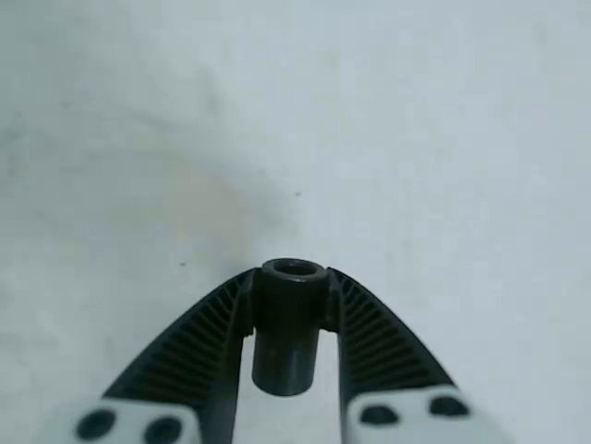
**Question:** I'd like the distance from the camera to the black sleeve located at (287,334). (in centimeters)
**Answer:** 11.8 centimeters.

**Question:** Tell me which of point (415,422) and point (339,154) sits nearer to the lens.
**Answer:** Point (415,422).

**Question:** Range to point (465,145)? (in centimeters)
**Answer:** 14.8 centimeters.

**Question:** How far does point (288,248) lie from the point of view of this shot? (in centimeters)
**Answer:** 15.0 centimeters.

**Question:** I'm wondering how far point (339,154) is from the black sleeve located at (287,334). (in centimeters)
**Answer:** 6.4 centimeters.

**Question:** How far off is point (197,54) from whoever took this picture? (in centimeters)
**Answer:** 12.6 centimeters.

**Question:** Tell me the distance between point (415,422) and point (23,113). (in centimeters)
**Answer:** 14.1 centimeters.

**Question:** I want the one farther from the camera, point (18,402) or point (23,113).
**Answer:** Point (18,402).

